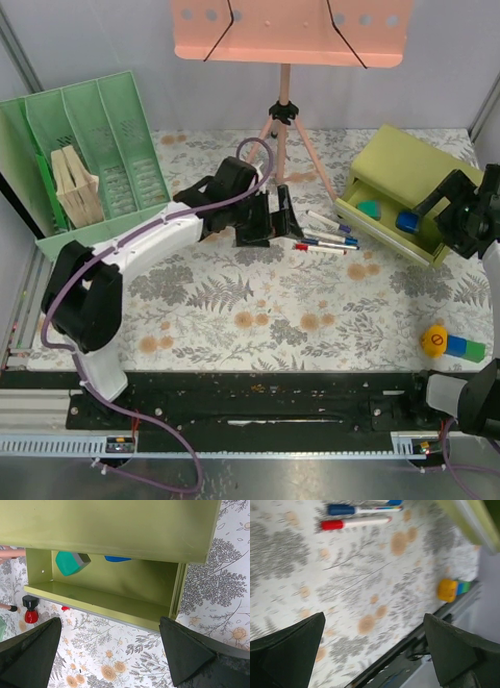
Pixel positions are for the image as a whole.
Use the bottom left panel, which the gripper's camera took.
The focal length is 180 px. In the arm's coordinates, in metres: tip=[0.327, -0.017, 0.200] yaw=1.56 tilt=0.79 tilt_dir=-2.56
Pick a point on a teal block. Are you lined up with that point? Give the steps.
Teal block: at (71, 562)
Spot straight below the gripper: (150, 594)
Offset right in the image ~ -0.122 m
Offset up in the image ~ 0.044 m
Image right, in the arm's axes = (cos(yaw), sin(yaw)) = (cos(1.56), sin(1.56)) = (0.011, 1.000)
Image up, in the arm's axes = (-sin(yaw), cos(yaw)) = (-1.000, 0.011)
Move = offset right * image right + offset up * image up = -0.122 * (0.011, 1.000) + 0.044 * (-1.000, 0.011) = (-0.045, -0.122) m
New position = tip + move = (0.327, -0.017) + (-0.045, -0.122) = (0.282, -0.139) m
Distance to move = sqrt((-0.045)**2 + (-0.122)**2) = 0.130 m
Lined up (within 0.02 m)? 0.130 >= 0.02, so no
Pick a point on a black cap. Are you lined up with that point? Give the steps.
Black cap: at (30, 601)
Spot straight below the gripper: (150, 594)
Offset right in the image ~ -0.335 m
Offset up in the image ~ -0.062 m
Image right, in the arm's axes = (cos(yaw), sin(yaw)) = (cos(1.56), sin(1.56)) = (0.011, 1.000)
Image up, in the arm's axes = (-sin(yaw), cos(yaw)) = (-1.000, 0.011)
Move = offset right * image right + offset up * image up = -0.335 * (0.011, 1.000) + (-0.062) * (-1.000, 0.011) = (0.058, -0.336) m
New position = tip + move = (0.327, -0.017) + (0.058, -0.336) = (0.385, -0.353) m
Distance to move = sqrt(0.058**2 + (-0.336)**2) = 0.341 m
Lined up (within 0.02 m)? 0.341 >= 0.02, so no
